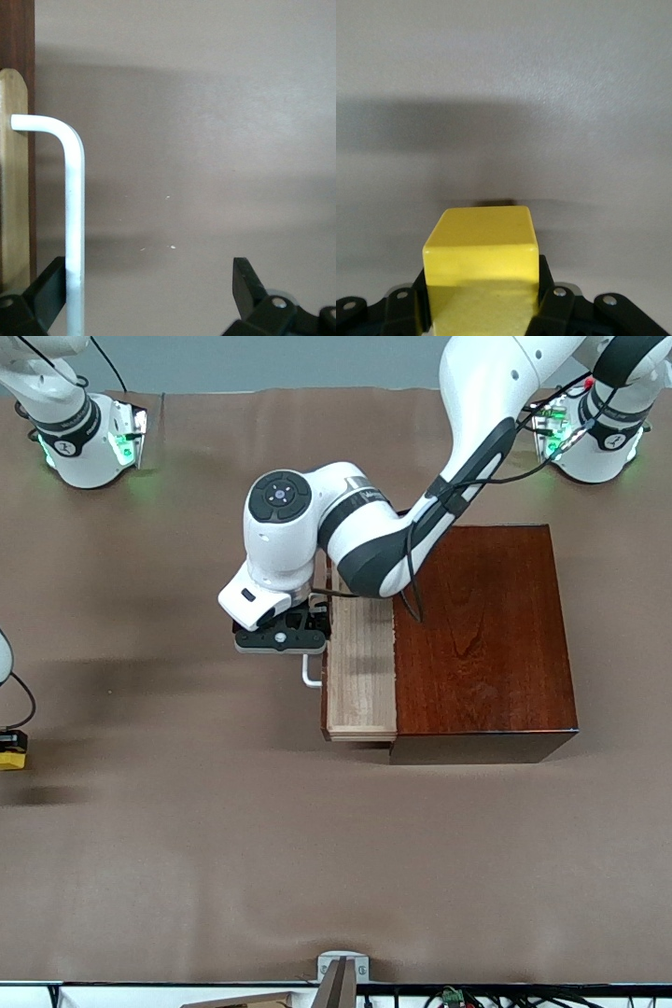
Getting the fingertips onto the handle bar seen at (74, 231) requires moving 0.035m to the left, 0.037m up and 0.033m back.
